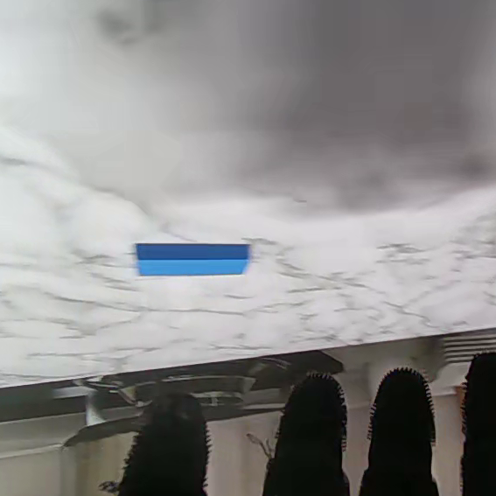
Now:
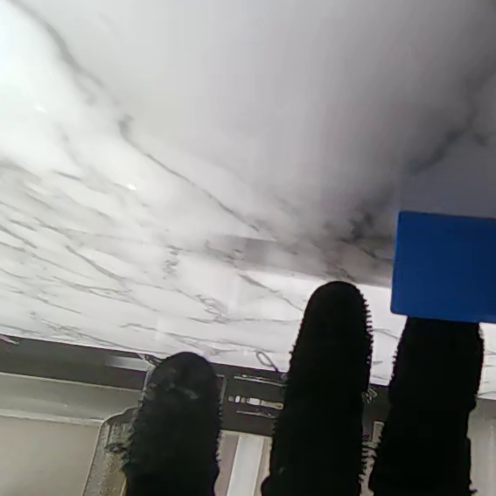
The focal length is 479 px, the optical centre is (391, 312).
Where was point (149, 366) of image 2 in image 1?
[88, 391]
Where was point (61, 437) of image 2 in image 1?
[29, 467]
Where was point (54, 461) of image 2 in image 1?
[28, 487]
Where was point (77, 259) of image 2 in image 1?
out of view
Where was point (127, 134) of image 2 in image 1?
out of view
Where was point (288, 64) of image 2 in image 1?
out of view
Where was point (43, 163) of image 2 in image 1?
out of view
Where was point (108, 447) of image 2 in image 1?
[72, 465]
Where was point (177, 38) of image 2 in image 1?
out of view
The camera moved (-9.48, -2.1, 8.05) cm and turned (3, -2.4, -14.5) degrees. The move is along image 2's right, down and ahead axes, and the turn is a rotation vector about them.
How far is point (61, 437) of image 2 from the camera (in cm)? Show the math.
Match in image 1: (29, 467)
Lens distortion: small
Without the rotation = (29, 467) rotated by (-3, 2.4, 14.5) degrees = (26, 397)
Disparity in y = 397 - 437 = -40 px
Pixels from centre = 397 - 312 = 85 px
Depth = (focal length · move down - pixels from centre · move ahead) / disparity = (479 · (-2.1) - 85 · 8.05) / (-40) = (-1005.9 - 684.25) / (-40) = -1690.15 / (-40) = 42.3 cm
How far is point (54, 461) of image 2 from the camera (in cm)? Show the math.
Match in image 1: (28, 487)
Lens distortion: small
Without the rotation = (28, 487) rotated by (-3, 2.4, 14.5) degrees = (19, 416)
Disparity in y = 416 - 461 = -45 px
Pixels from centre = 416 - 312 = 104 px
Depth = (focal length · move down - pixels from centre · move ahead) / disparity = (479 · (-2.1) - 104 · 8.05) / (-45) = (-1005.9 - 837.2) / (-45) = -1843.1 / (-45) = 41.0 cm
